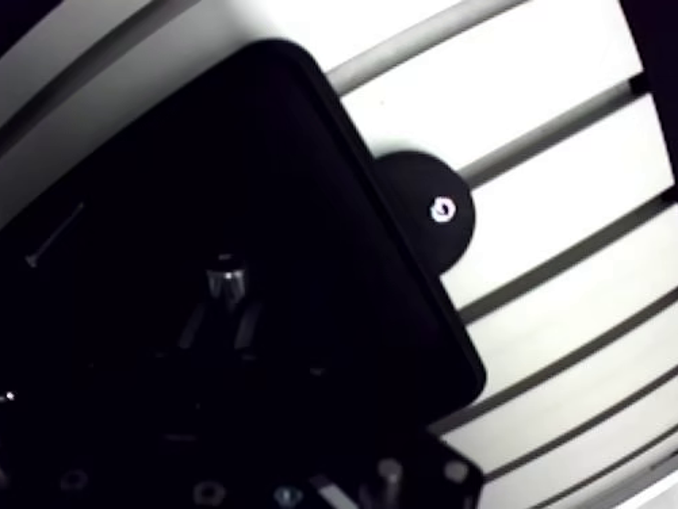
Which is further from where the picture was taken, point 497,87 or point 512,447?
point 512,447

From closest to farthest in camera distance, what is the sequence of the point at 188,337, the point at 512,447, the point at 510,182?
the point at 188,337 → the point at 510,182 → the point at 512,447

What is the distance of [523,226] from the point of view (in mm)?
182

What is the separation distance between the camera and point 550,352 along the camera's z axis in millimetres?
207

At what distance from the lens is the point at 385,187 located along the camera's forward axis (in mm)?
150

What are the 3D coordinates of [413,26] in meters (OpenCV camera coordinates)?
(0.024, -0.071, 0.150)

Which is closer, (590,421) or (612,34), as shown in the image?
(612,34)

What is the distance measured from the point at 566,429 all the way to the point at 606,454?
0.043 metres

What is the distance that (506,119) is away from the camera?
0.164 meters

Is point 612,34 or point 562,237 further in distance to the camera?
point 562,237

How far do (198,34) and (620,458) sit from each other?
0.951 feet

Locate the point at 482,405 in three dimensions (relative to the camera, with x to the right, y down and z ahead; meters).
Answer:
(0.065, 0.068, 0.221)

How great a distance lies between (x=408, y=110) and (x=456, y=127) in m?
0.017

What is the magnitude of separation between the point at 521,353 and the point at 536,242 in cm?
5.1

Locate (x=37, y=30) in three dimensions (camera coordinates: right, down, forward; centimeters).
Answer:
(-9.9, -7.5, 13.9)

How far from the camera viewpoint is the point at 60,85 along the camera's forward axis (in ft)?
0.500

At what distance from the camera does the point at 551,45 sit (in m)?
0.154

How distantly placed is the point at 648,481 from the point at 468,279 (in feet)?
0.654

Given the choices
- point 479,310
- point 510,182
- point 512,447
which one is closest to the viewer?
point 510,182

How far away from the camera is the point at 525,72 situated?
158mm

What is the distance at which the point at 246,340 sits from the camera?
15.7 centimetres

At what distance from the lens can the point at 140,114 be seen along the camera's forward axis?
155 mm

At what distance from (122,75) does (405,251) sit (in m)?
0.110
